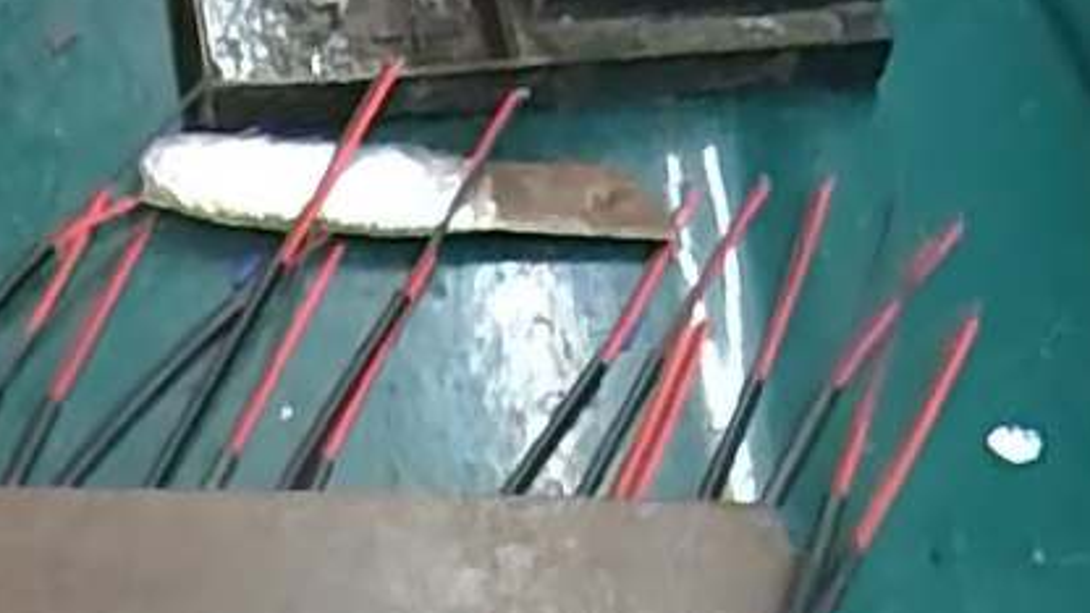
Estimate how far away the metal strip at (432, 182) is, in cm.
33.1
